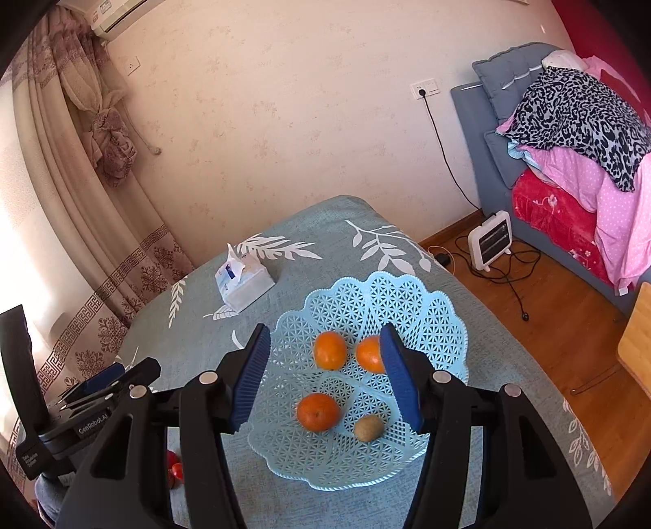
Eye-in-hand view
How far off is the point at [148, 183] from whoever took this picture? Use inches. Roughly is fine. Estimated at 39 in.
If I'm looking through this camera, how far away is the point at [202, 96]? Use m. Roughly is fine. Roughly 0.87 m.
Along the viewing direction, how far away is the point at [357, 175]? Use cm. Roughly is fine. The point at [357, 175] sits about 119 cm away.
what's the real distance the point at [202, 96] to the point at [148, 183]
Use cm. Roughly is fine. About 51 cm, straight-line.
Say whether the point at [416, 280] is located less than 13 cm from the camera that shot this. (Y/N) N
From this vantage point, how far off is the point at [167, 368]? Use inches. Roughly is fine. Depth: 15 in.
